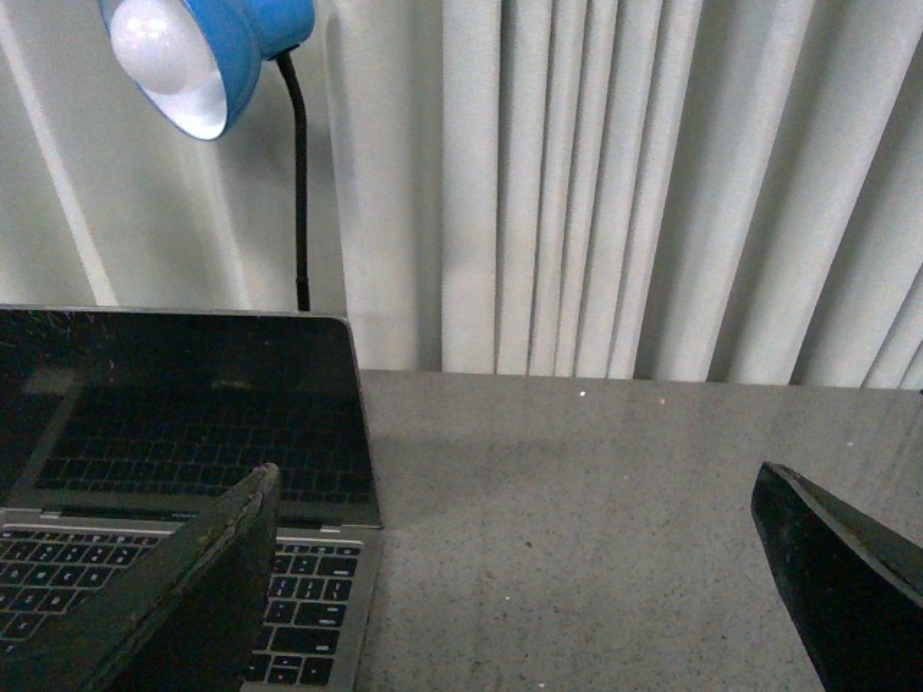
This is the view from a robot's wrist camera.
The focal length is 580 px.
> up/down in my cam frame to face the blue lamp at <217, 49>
up
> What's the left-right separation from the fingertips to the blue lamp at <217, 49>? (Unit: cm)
left by 15.4
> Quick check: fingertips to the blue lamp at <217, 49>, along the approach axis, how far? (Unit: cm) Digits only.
30.6
